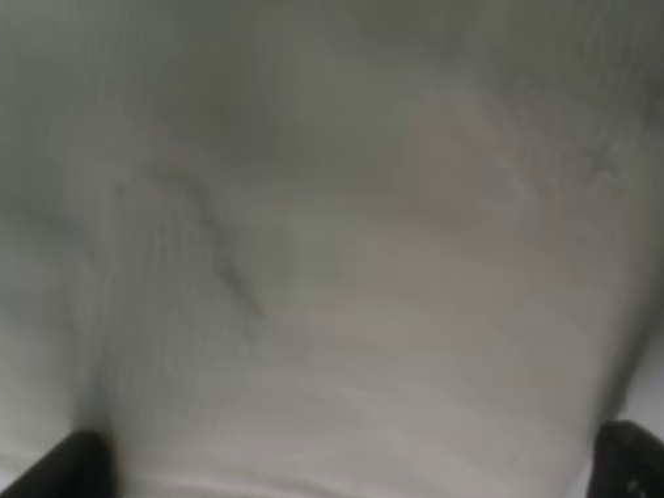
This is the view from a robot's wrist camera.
The towel at pixel (314, 237) lies at roughly 11.3 cm from the camera.
The actual distance between pixel (18, 446) and the towel at pixel (314, 237) is close to 5.9 cm.
The camera depth at pixel (233, 67) is 10.3 cm.
In the real scene, pixel (561, 100) and pixel (242, 375) are separated by 6.1 cm, point to point.
The camera depth at pixel (561, 100) is 10.6 cm.
The photo places pixel (626, 92) at a depth of 10.5 cm.
